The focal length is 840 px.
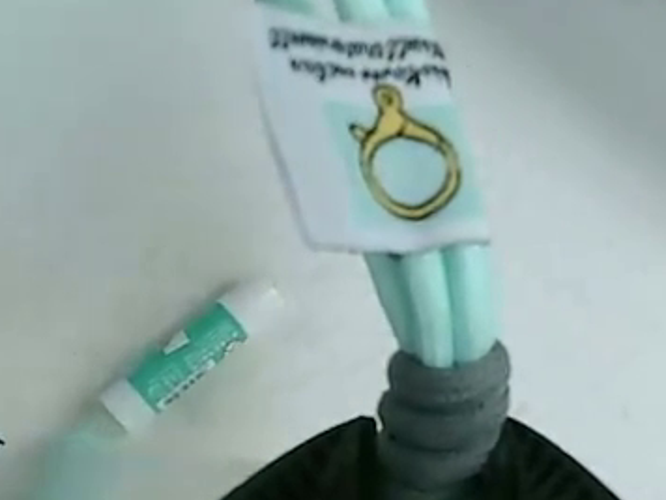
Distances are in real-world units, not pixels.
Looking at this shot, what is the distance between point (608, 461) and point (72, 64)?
0.985 feet

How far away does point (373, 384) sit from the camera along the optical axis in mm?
366

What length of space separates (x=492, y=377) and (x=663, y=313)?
0.968ft

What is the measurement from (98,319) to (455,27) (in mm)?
222

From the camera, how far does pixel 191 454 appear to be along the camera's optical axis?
35.1cm

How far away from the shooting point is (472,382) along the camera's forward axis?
12.2 centimetres

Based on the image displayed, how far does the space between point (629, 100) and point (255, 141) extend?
19.1cm

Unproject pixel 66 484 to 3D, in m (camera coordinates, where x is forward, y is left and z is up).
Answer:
(0.345, 0.103, -0.092)

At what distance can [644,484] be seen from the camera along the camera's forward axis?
1.171 feet

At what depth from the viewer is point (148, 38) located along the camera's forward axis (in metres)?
0.417

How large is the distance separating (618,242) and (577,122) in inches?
2.59

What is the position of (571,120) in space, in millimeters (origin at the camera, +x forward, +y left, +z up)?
(418, -120, 66)

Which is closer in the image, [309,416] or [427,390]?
[427,390]

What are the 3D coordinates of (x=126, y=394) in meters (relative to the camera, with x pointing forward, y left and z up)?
(0.347, 0.081, -0.057)

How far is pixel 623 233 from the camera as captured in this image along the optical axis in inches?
15.72

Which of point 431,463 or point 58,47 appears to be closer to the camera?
point 431,463

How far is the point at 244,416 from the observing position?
1.175 ft

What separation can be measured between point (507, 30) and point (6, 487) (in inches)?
12.20

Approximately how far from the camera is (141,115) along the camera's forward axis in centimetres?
40.2

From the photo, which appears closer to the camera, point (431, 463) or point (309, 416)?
point (431, 463)

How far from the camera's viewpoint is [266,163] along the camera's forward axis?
0.399 m
